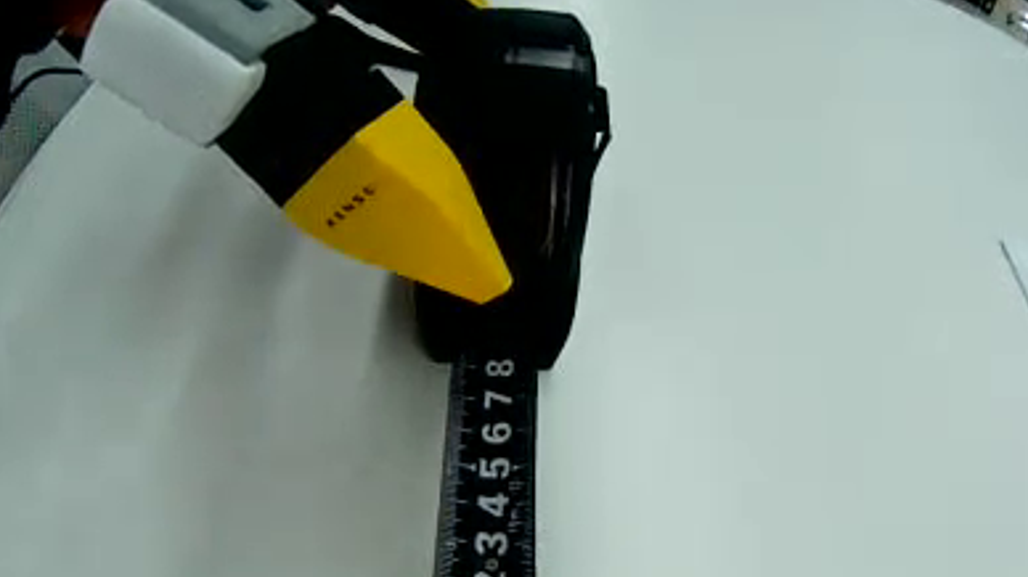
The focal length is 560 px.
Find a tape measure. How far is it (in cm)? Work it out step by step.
Location: (486, 533)
Edges: (441, 512), (534, 513)
Span in the image = sqrt((534 - 441)**2 + (513 - 512)**2) = 93 px
Physical span ~ 2.2 cm
Depth = focal length * physical span / span in the image = 560 * 2.2 / 93 = 13.2 cm
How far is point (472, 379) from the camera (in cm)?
14.7
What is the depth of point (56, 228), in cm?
21.8
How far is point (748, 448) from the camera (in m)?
0.154
